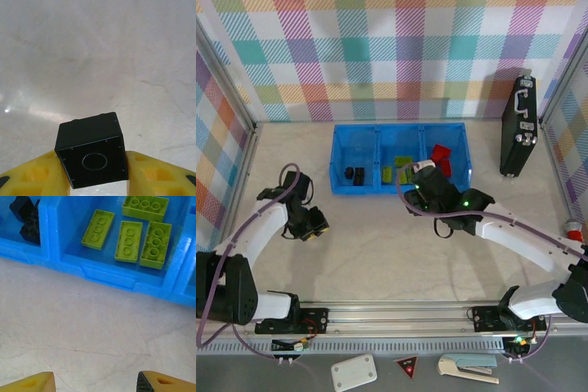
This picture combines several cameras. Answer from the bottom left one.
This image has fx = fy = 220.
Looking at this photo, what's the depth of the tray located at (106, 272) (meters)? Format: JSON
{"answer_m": 0.269}
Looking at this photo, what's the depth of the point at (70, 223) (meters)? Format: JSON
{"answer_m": 0.279}
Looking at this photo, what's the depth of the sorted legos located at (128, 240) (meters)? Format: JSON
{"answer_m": 0.329}
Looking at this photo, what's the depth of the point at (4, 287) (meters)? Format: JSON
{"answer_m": 0.337}
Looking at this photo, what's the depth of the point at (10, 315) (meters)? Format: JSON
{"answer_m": 0.320}
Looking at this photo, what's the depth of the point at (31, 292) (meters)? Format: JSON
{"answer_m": 0.330}
